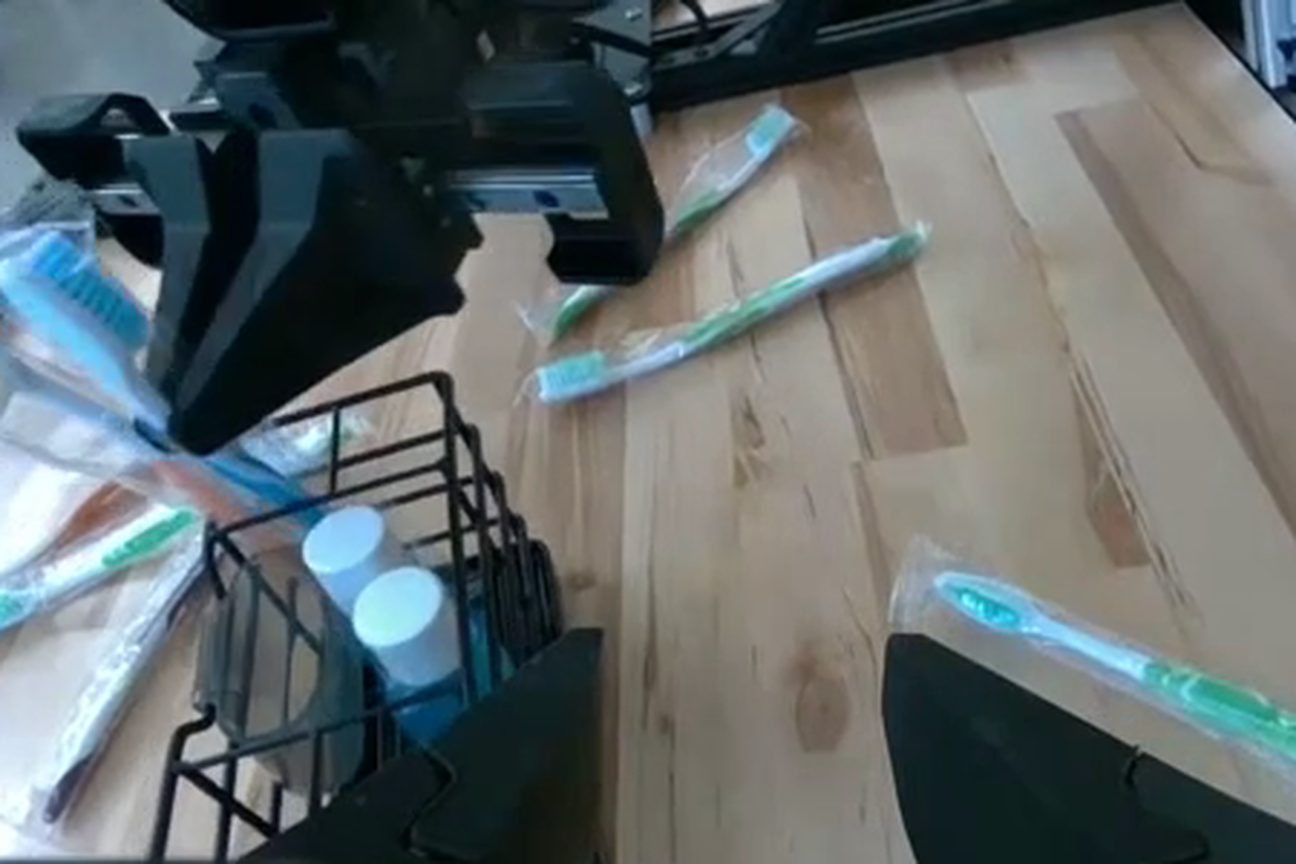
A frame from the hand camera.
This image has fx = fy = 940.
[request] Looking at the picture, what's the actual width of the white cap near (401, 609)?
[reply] 2.2 cm
